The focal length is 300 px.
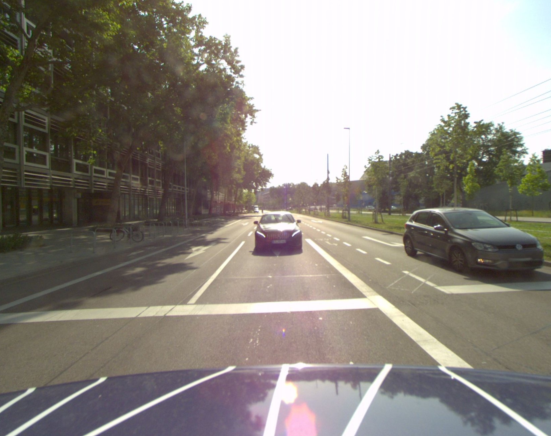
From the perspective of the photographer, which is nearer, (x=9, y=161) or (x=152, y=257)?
(x=152, y=257)

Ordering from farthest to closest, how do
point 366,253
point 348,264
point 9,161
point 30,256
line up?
point 9,161 > point 30,256 > point 366,253 > point 348,264

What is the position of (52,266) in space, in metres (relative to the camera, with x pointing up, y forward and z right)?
(-1.50, 9.77, -6.95)

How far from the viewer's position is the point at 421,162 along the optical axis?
210ft

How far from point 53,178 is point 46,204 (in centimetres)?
1072

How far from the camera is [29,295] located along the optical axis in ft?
22.3

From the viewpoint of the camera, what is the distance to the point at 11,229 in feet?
74.7

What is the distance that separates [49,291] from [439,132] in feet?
50.2

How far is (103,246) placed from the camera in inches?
579

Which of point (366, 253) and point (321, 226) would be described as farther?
point (321, 226)

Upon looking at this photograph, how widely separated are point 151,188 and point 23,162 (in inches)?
803

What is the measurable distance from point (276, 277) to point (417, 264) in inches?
161

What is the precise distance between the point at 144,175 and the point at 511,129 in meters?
72.9

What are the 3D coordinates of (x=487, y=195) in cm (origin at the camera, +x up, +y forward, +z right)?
(424, 5472, 3928)

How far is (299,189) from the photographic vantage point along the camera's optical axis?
7510cm

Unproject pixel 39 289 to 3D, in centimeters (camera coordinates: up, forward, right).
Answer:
(-166, 736, -551)

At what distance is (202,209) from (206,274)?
5760 centimetres

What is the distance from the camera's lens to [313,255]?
10675 millimetres

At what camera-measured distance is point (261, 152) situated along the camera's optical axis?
74254 millimetres

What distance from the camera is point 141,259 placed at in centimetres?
1132

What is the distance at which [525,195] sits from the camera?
4567 centimetres

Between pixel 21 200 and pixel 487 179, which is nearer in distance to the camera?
pixel 21 200

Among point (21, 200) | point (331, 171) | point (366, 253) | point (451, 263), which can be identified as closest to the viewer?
point (451, 263)
